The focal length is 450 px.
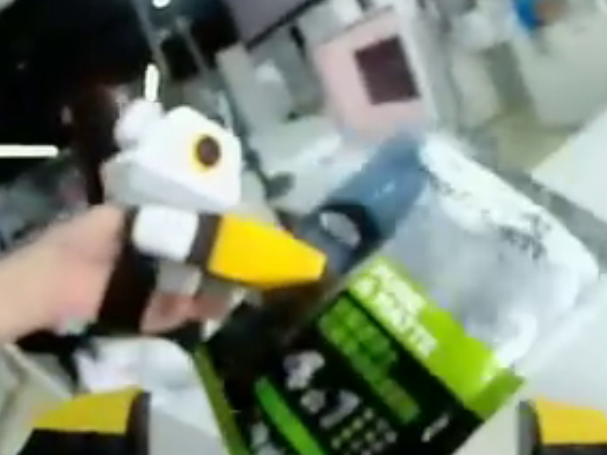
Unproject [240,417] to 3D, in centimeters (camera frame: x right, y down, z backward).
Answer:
(-2.5, 7.4, -16.4)

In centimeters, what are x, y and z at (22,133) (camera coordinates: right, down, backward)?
(-287.8, -90.1, -390.8)

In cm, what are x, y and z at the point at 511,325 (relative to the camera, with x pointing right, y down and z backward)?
(6.8, 3.3, -13.6)

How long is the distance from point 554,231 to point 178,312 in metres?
0.208

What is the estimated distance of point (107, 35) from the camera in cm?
368.0

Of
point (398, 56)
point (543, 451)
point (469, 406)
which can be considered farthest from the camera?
point (398, 56)

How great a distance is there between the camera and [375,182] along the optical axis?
0.593 ft

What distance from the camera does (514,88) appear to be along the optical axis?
2934 millimetres

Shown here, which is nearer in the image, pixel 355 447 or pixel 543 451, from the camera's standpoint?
pixel 543 451

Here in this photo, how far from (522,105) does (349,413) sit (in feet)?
10.976

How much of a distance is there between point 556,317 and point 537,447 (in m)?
0.063

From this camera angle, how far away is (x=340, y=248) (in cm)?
17.7

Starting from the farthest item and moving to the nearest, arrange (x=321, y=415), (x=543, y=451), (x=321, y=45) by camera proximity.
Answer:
(x=321, y=45), (x=321, y=415), (x=543, y=451)

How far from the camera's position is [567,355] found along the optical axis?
36.4 centimetres

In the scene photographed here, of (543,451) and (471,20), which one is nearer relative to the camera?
(543,451)

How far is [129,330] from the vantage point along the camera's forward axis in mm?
271

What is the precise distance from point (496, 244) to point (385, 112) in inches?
28.18

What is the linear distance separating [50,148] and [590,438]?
4.850m

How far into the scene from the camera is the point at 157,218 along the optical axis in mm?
209

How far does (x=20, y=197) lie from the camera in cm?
381.2

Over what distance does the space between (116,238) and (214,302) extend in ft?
0.244

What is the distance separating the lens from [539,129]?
281.9cm

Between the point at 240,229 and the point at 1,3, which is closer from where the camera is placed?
the point at 240,229
